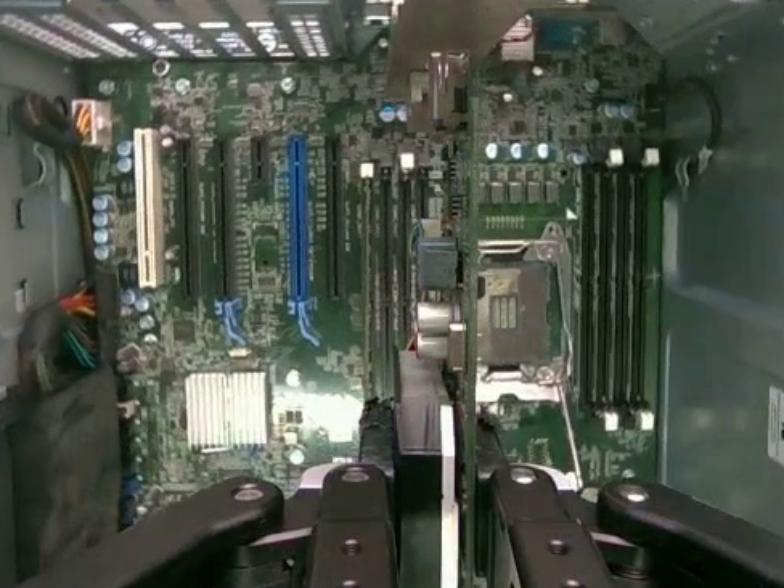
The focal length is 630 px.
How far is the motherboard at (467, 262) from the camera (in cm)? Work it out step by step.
Real size ≈ 30.5 cm
Edge pixels: (121, 293), (658, 245)
Size in pixels = sqrt((658 - 121)^2 + (293 - 245)^2) = 539 px
Distance = focal length * real size / size in pixels = 630 * 30.5 / 539 = 35.6 cm
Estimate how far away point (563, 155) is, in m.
0.357
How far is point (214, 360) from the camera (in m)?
0.357
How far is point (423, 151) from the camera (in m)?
0.354
